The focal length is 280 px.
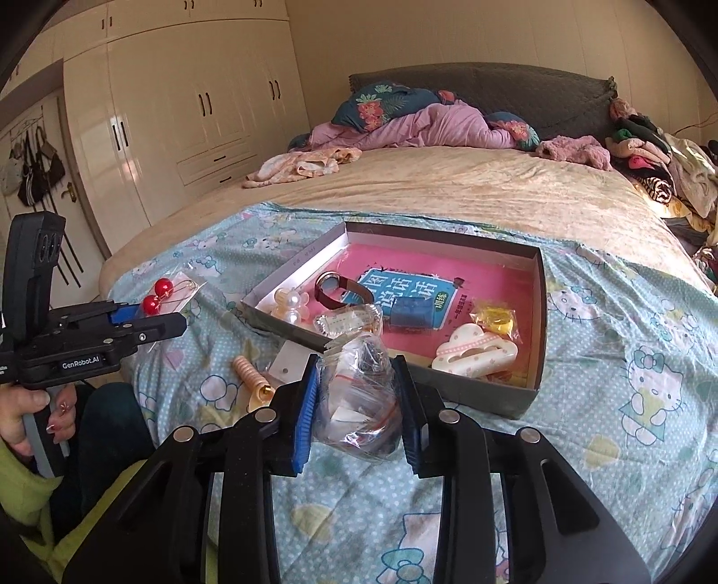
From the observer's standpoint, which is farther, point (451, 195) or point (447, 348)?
point (451, 195)

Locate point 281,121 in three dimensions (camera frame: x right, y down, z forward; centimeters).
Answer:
(-76.7, -176.2, 231.9)

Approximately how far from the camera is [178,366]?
273 millimetres

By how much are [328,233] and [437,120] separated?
1.24 m

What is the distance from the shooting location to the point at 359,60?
184.5cm

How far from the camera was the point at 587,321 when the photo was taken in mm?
228

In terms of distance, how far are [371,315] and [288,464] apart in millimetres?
204

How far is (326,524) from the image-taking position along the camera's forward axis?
13.7cm

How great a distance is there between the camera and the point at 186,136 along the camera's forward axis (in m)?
1.62

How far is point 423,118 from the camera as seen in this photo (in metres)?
1.24

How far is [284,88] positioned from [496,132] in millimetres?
2203

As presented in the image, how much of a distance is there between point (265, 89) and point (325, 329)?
2.81m

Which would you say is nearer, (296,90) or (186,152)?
(186,152)

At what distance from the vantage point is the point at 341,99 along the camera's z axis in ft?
7.24

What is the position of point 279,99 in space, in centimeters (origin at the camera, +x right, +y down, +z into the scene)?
(-78.0, -196.3, 219.0)

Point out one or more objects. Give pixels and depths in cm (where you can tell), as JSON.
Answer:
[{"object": "bed", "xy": [448, 188], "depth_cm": 62.7}, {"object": "box", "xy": [536, 305], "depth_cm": 25.0}, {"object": "crumpled clear bag", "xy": [360, 395]}]

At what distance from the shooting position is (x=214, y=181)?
199.3 centimetres

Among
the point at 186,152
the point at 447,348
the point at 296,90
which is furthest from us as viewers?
the point at 296,90
